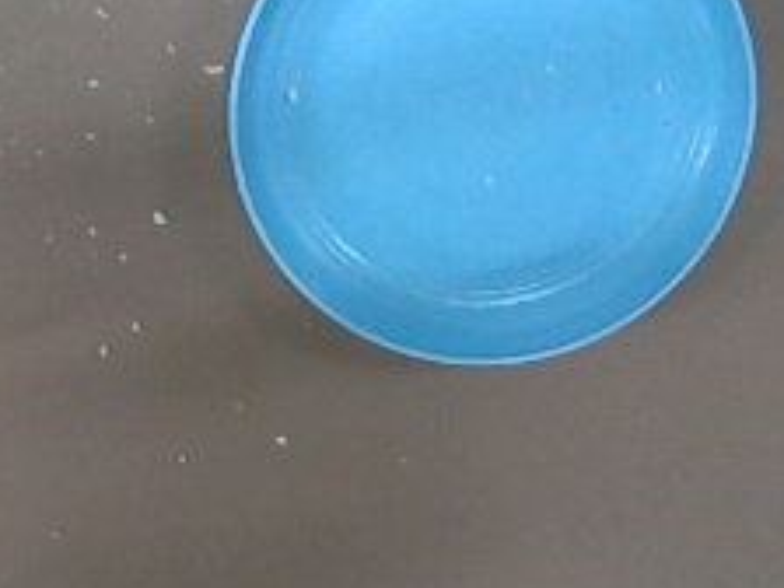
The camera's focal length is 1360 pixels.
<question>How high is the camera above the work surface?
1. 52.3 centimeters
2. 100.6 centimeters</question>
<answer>1.</answer>
